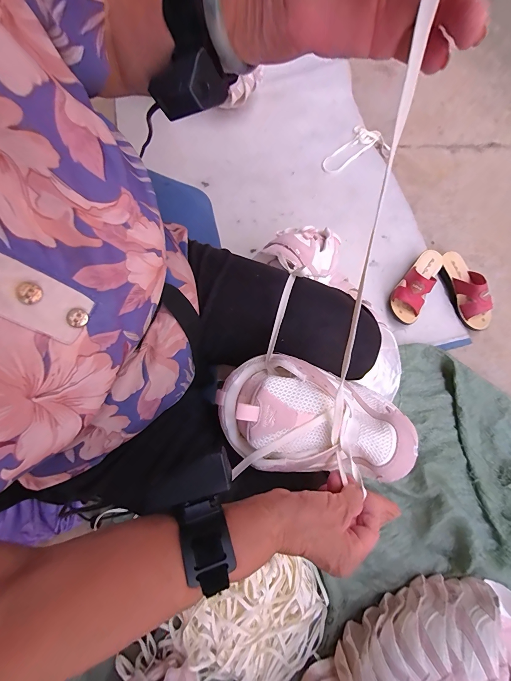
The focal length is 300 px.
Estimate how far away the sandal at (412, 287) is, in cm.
81.1
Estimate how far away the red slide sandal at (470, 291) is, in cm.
81.7
